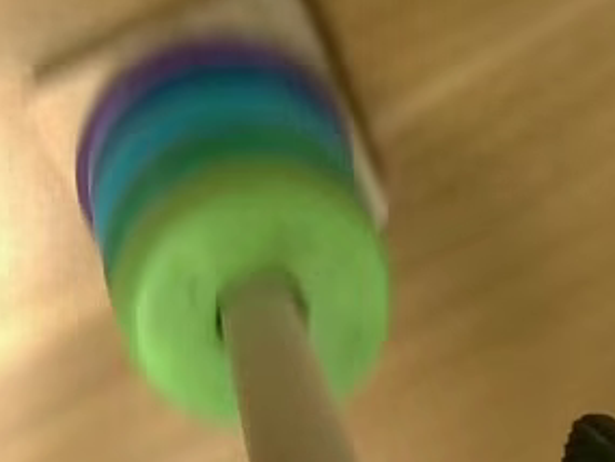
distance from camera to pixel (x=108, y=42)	9.8 inches
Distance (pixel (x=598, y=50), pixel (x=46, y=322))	8.0 inches
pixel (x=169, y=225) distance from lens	6.1 inches
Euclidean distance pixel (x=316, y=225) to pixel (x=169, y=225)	1.1 inches
